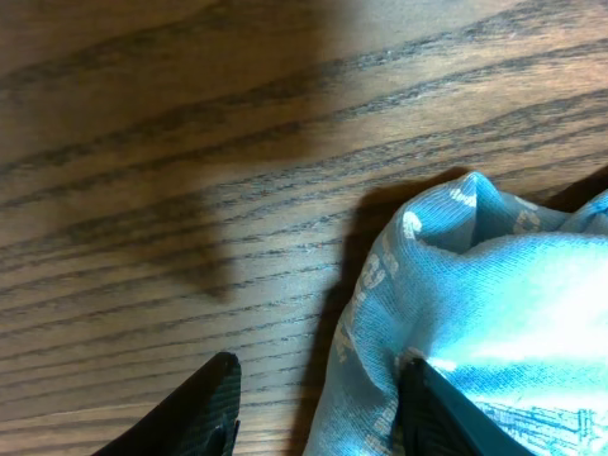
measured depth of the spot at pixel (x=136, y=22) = 7.7 centimetres
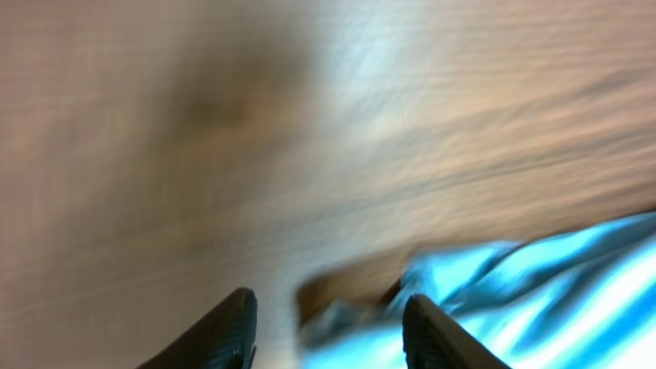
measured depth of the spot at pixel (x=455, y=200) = 16.8 centimetres
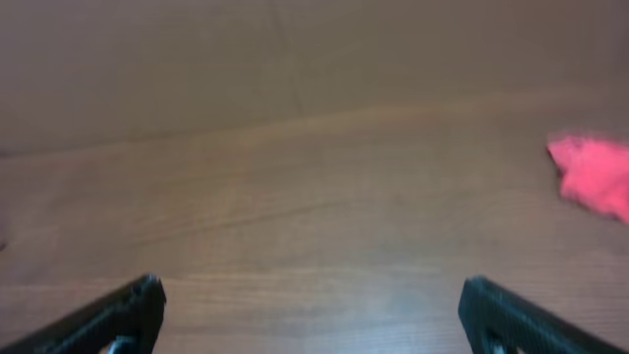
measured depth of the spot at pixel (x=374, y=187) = 52.3 centimetres
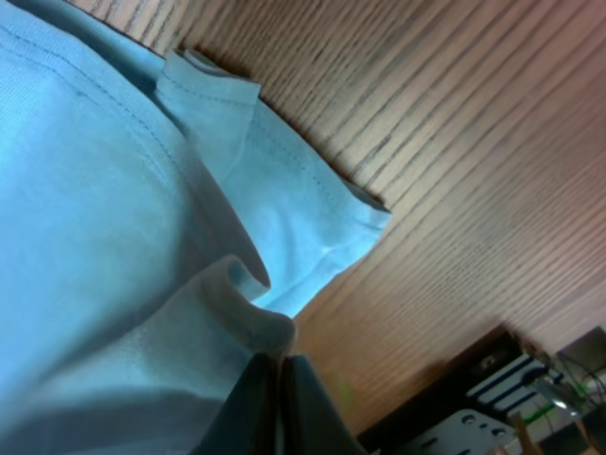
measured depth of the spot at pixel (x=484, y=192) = 21.5 centimetres
